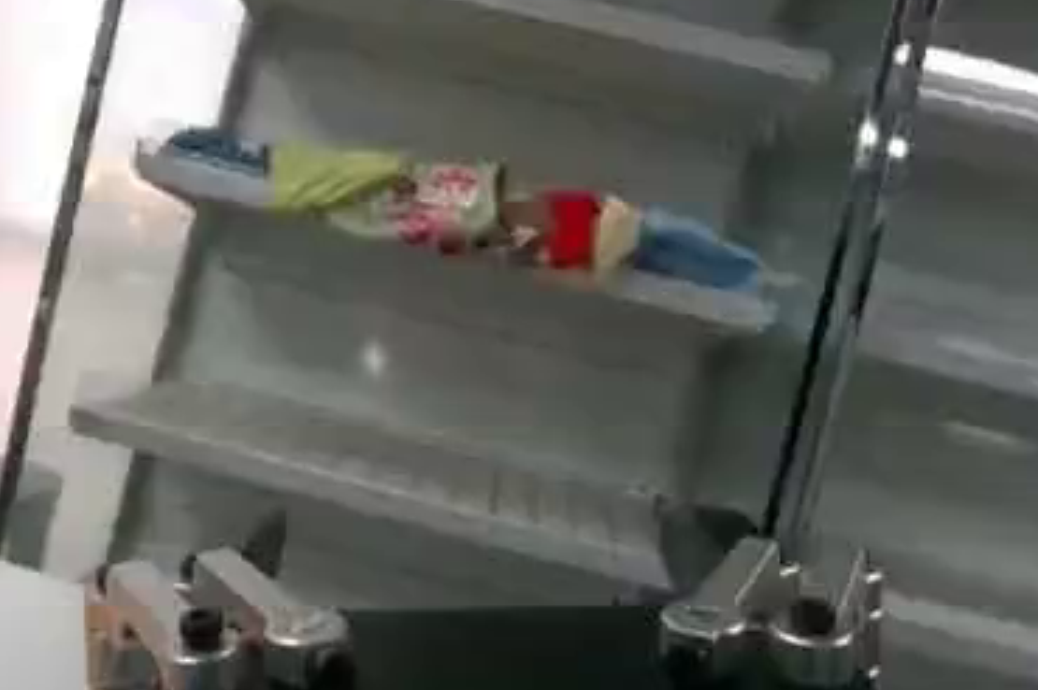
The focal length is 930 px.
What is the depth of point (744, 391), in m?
1.35
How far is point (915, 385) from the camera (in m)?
1.29
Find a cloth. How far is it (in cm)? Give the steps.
Location: (321, 175)
Opposite edges: (270, 176), (399, 176)
Size in the image = 399 - 270 = 129 px
True size: about 17.6 cm
Depth = focal length * true size / size in the image = 930 * 17.6 / 129 = 126.9 cm
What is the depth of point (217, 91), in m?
1.56
